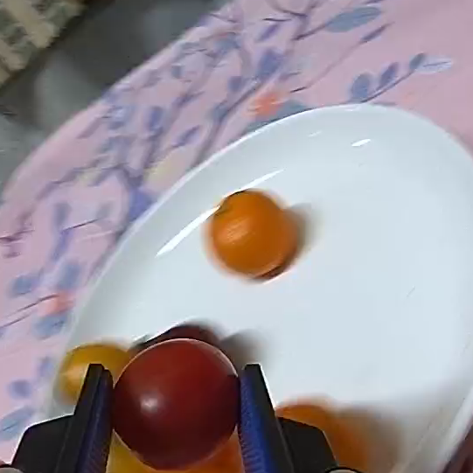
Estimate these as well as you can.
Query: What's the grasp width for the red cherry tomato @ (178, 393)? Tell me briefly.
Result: About 1.1 inches.
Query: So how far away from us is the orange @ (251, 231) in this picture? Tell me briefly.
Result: 10.2 inches or so.
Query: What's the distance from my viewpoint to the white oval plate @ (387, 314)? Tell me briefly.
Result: Around 8.2 inches.
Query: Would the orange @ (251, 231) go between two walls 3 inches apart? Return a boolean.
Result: true
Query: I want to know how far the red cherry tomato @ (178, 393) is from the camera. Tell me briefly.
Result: Somewhere near 4.3 inches.
